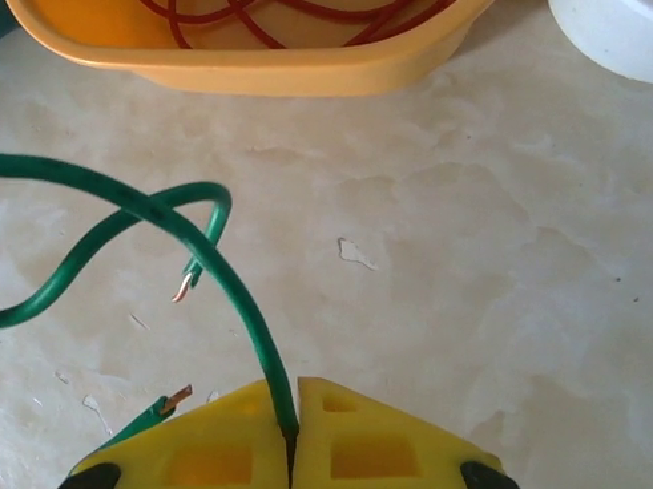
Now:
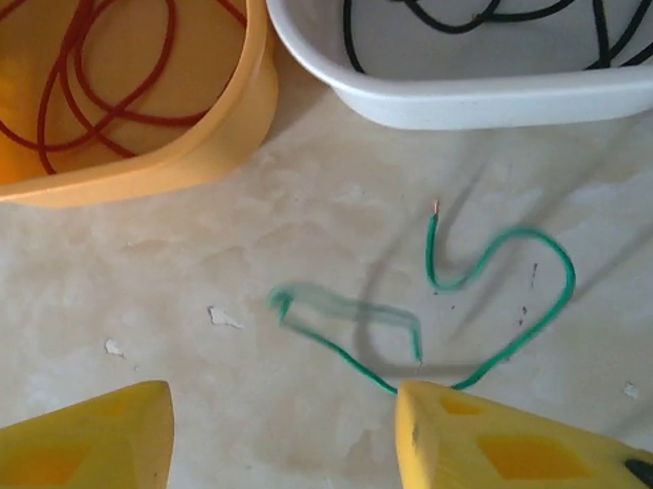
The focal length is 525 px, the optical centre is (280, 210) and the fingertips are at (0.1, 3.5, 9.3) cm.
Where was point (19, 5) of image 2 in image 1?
out of view
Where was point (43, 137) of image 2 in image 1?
[174, 3]
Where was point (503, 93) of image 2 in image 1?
out of view
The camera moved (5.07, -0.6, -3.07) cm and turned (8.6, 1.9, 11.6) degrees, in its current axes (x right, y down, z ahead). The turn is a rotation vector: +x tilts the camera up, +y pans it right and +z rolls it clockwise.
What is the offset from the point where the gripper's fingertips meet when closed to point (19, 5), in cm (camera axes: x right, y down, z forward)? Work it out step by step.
Match in image 1: out of view, so can't triangulate
Estimated depth ≈ 27.4 cm
Right of the camera ≈ -13.8 cm
Down from the camera ≈ -10.8 cm
From the fingertips = (right, down, depth) − fingertips = (-13.8, -10.8, 27.4) − (0.1, 3.5, 9.3) = (-13.9, -14.3, 18.1) cm
Between the fingers? no
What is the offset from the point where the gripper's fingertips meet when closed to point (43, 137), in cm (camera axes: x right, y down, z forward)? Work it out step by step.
Match in image 1: (174, 3)
Lens distortion: small
Without the rotation = (174, 3) rotated by (-8.6, -1.9, -11.6) degrees = (130, 114)
Parallax in x = 130 − 43 = 87 px
Pixels from centre = 130 − 280 = -150 px
Depth = (focal length × move right − pixels from centre × move ahead) ÷ parallax = (525 × 5.07 − (-150) × (-3.07)) ÷ 87 = (2661.75 − 460.5) ÷ 87 = 2201.25 ÷ 87 = 25.3 cm
Right of the camera = (x − centre x) × depth ÷ focal length = (43 − 280) × 25.3 ÷ 525 = -11.4 cm
Down from the camera = (y − centre y) × depth ÷ focal length = (137 − 210) × 25.3 ÷ 525 = -3.5 cm
From the fingertips = (right, down, depth) − fingertips = (-11.4, -3.5, 25.3) − (0.1, 3.5, 9.3) = (-11.5, -7.0, 16.0) cm
Between the fingers? no
